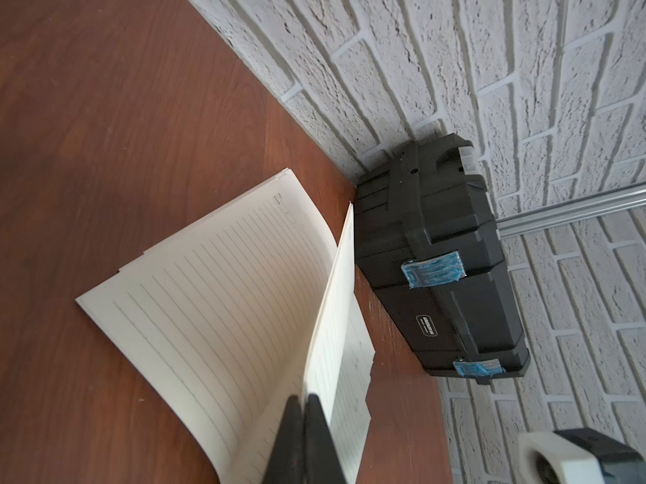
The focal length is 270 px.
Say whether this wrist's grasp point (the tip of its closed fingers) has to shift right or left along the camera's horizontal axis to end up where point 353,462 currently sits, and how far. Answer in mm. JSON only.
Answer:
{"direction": "right", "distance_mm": 39}

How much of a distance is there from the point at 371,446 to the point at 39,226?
1.233 feet

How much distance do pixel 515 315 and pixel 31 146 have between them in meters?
0.552

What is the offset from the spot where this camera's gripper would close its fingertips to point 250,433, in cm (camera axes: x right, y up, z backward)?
(-4.6, -7.6, -9.4)

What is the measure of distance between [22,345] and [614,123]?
724 mm

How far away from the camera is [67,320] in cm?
12.3

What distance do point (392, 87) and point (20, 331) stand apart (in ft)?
1.401

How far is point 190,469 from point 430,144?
453 millimetres

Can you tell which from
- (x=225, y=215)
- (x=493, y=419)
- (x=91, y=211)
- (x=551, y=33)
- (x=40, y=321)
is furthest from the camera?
(x=493, y=419)

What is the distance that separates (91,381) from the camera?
125 mm

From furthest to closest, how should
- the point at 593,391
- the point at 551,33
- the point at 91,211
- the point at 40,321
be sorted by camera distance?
the point at 593,391, the point at 551,33, the point at 91,211, the point at 40,321

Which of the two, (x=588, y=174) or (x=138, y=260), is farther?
(x=588, y=174)

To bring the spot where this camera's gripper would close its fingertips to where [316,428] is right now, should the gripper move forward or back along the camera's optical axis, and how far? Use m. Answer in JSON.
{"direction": "back", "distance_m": 0.021}

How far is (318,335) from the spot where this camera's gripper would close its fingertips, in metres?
0.023

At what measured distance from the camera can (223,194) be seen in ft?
0.749

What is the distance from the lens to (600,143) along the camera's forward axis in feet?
1.659

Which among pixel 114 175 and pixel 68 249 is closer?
pixel 68 249

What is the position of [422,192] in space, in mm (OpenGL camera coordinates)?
(127, 60, -363)

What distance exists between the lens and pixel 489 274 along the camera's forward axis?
0.359 meters

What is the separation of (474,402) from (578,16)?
2.183ft

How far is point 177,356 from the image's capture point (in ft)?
0.520

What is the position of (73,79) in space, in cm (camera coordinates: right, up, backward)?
(-14.8, 9.0, -15.2)

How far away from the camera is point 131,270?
150 mm

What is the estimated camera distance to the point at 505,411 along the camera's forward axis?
24.09 inches

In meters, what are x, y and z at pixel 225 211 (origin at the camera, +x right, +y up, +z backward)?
(-0.082, 0.023, -0.222)

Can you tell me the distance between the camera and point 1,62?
4.98 inches

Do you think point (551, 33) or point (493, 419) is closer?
point (551, 33)
